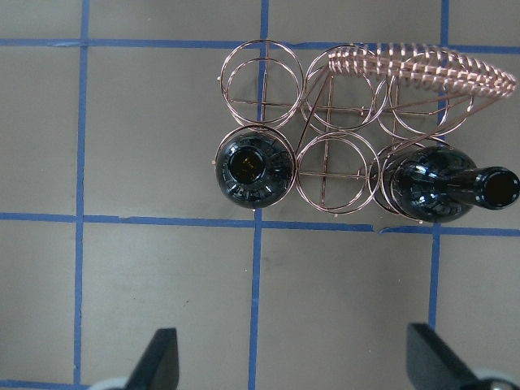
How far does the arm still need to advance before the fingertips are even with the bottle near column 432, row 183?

16.6 cm

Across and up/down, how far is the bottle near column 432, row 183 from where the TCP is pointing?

13.3 cm right, then 5.3 cm up

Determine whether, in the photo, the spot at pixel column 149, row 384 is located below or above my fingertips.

below

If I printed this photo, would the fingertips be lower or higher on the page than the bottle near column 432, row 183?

lower

